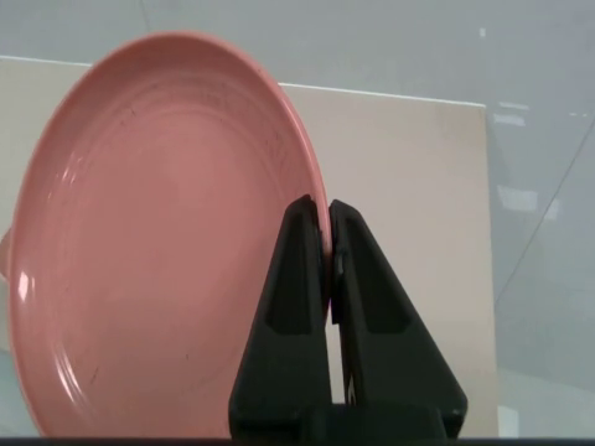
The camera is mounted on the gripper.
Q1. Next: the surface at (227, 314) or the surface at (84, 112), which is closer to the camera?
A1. The surface at (227, 314)

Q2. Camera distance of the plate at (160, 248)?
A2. 168 mm

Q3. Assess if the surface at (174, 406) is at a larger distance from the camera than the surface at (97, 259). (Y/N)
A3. N

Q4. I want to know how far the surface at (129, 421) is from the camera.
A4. 159 mm

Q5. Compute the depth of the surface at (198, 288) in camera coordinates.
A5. 157 mm

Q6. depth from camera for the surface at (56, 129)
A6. 173 mm

